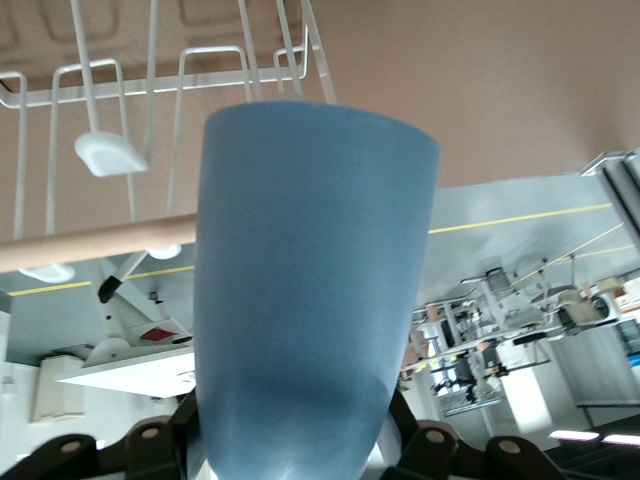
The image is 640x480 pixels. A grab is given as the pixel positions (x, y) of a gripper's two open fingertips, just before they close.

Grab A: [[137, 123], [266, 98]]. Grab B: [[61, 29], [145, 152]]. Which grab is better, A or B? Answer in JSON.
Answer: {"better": "B", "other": "finger_hits_object"}

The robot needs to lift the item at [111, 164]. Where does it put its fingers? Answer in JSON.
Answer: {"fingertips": [[59, 113], [160, 93]]}

